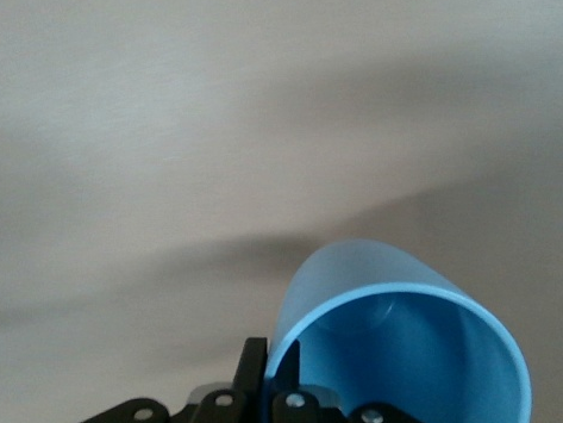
Out of the point at (556, 278) and the cup @ (416, 353), which one is the farther away?
The point at (556, 278) is further.

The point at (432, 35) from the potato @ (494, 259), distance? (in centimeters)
This image doesn't seem to have a potato in it.

